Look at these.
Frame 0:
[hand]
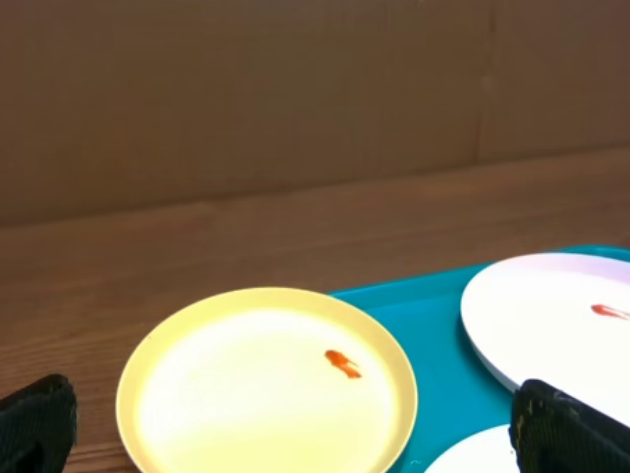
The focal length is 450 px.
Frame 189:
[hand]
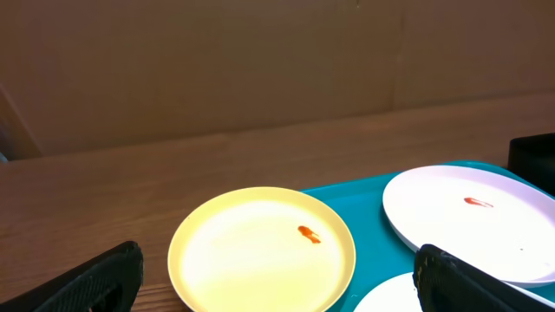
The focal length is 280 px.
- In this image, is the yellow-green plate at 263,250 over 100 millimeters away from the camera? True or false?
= True
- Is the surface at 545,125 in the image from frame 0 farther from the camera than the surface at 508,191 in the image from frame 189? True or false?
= True
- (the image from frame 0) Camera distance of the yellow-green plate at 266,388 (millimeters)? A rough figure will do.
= 306
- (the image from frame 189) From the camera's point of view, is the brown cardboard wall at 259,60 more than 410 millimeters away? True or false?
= True
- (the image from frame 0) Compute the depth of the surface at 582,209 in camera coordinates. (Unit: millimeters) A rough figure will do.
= 505
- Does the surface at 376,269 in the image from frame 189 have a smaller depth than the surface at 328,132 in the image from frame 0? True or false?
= True
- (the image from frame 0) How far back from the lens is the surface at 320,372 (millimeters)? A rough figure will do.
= 316
